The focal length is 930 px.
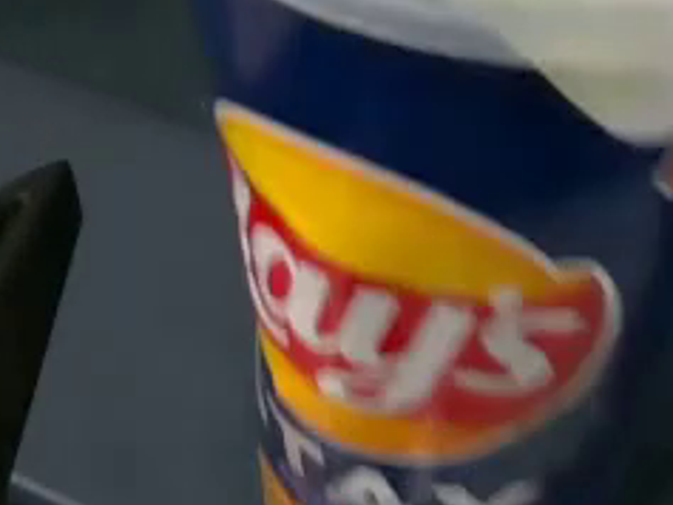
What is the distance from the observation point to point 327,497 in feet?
0.40

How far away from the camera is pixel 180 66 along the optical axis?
372 millimetres

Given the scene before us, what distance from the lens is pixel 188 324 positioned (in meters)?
0.29

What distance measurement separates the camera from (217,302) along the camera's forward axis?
0.30 metres

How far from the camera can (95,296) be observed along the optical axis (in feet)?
0.98

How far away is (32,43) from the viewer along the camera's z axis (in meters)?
0.38
